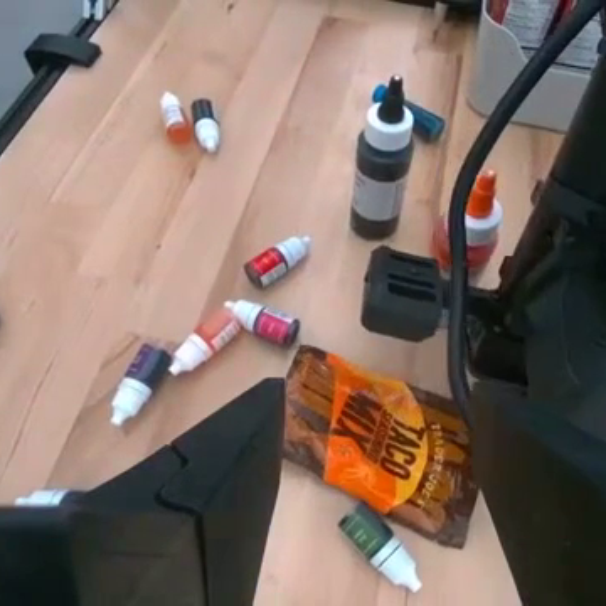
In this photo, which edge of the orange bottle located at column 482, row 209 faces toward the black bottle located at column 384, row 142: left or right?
left

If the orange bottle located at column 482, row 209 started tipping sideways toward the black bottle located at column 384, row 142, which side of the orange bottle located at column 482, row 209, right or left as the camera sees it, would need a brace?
left

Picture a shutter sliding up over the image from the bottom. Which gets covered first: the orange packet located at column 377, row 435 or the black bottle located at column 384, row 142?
the orange packet

